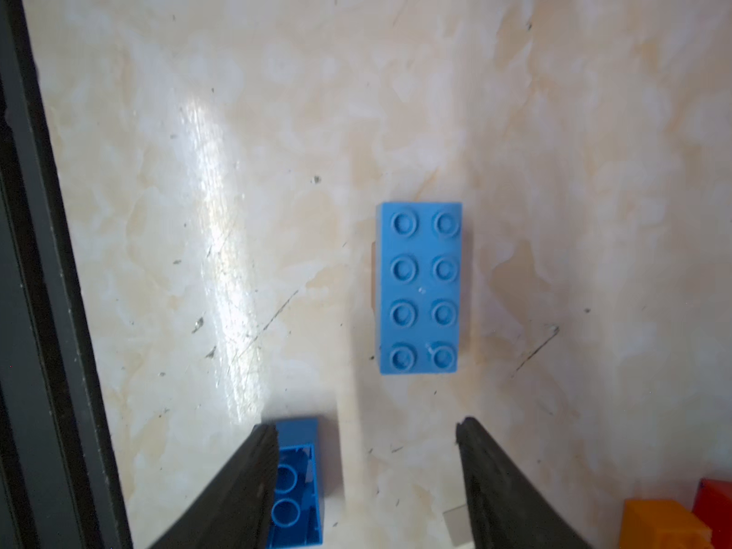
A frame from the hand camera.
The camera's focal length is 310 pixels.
**Question:** Which way should you move, and how far in each direction, so you point directly at the blue brick @ 419,229? (in cm)
**Answer:** Jog 1.8 cm to the right and 4.7 cm up.

**Question:** 3 cm forward along the gripper axis — would that still leave it short of the blue brick @ 419,229?
**Answer:** Yep

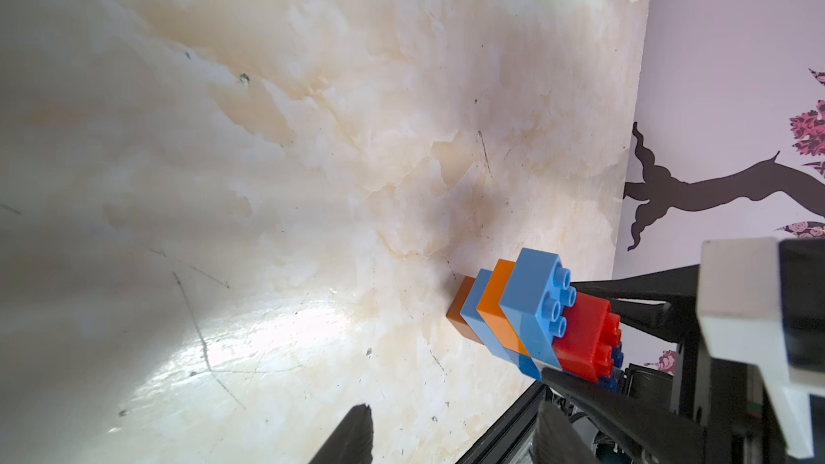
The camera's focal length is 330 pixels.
**Question:** Which way should you move, and how far in each direction, so you point directly at the blue brick @ 539,294? (in cm)
**Answer:** Jog 4.0 cm to the right and 0.2 cm up.

**Question:** 4 cm forward along the gripper axis — would that still leave it short of the blue brick @ 539,294?
**Answer:** Yep

